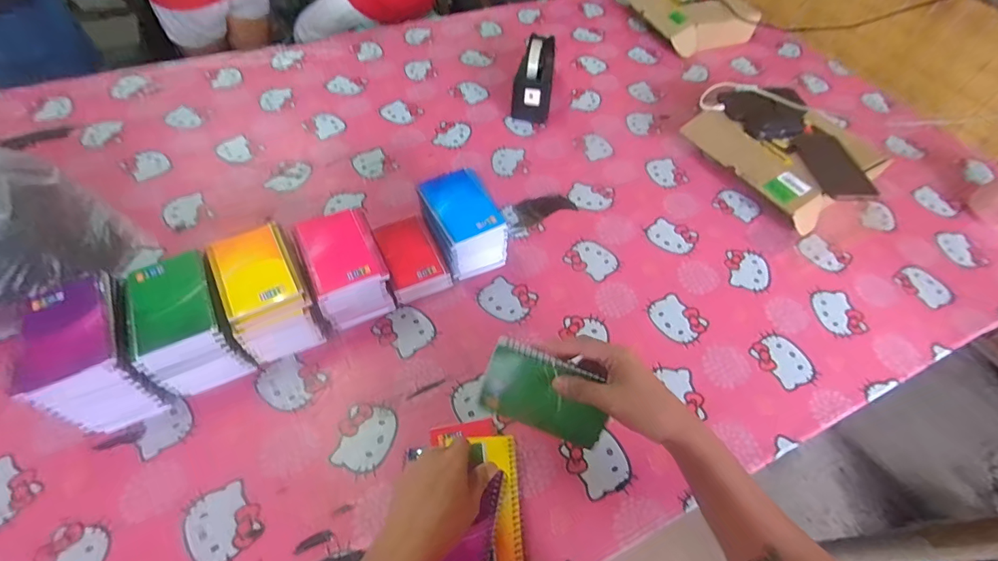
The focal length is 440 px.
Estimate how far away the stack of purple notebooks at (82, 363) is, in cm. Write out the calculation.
Endpoints: (48, 293), (116, 431)
True size ~ 18.4 cm
Apparent size = sqrt((116 - 48)**2 + (431 - 293)**2) = 154 px
Depth = focal length * true size / apparent size = 440 * 18.4 / 154 = 52.6 cm
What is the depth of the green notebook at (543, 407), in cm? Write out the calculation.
Endpoints: (485, 371), (608, 418)
True size ~ 13.3 cm
Apparent size = sqrt((608 - 485)**2 + (418 - 371)**2) = 132 px
Depth = focal length * true size / apparent size = 440 * 13.3 / 132 = 44.3 cm
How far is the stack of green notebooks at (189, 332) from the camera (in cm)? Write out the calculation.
Endpoints: (146, 266), (208, 390)
True size ~ 17.5 cm
Apparent size = sqrt((208 - 146)**2 + (390 - 266)**2) = 139 px
Depth = focal length * true size / apparent size = 440 * 17.5 / 139 = 55.4 cm
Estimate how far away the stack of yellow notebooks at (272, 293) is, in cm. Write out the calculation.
Endpoints: (241, 232), (286, 356)
True size ~ 17.7 cm
Apparent size = sqrt((286 - 241)**2 + (356 - 232)**2) = 132 px
Depth = focal length * true size / apparent size = 440 * 17.7 / 132 = 59.0 cm
